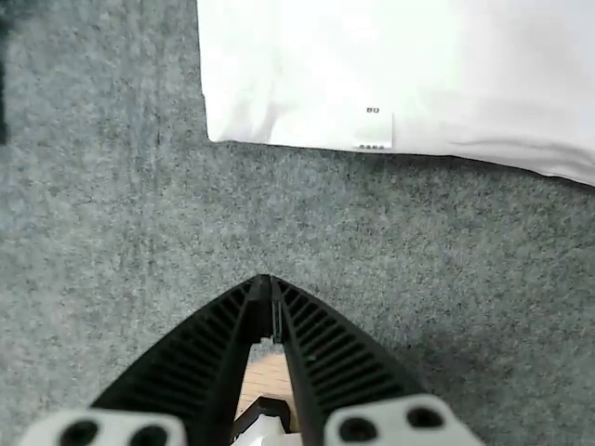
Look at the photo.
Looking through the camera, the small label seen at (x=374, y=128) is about 16.1 cm away.
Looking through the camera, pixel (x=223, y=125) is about 16.6 cm away.
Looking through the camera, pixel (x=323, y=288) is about 18.8 cm away.
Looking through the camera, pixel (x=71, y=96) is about 16.7 cm away.
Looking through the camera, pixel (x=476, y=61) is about 16.0 cm away.
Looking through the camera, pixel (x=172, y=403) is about 8.1 cm away.
